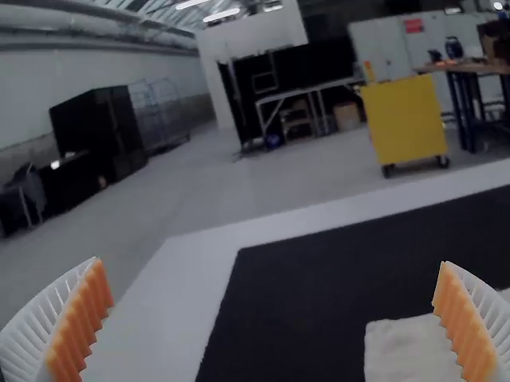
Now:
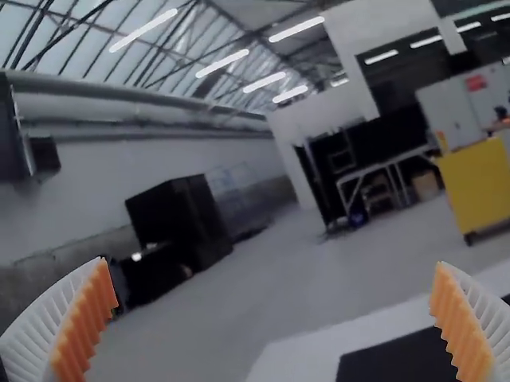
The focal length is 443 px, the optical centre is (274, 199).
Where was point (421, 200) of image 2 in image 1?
[340, 129]
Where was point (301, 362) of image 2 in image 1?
[197, 256]
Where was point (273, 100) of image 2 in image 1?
[204, 19]
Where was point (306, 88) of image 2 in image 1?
[238, 10]
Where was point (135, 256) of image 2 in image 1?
[53, 164]
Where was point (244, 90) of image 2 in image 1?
[177, 7]
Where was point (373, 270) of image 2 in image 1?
[284, 191]
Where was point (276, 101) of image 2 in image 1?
[207, 20]
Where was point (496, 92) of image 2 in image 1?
[434, 37]
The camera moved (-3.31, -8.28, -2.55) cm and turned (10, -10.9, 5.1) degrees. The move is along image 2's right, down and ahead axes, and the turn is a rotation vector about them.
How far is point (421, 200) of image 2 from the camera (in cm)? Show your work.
Same point in image 1: (340, 129)
Lens distortion: too large to triangulate
Depth by eye ≈ 696.6 cm
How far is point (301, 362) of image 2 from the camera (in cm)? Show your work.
Same point in image 1: (197, 256)
Lens distortion: too large to triangulate
Depth by eye ≈ 98.7 cm
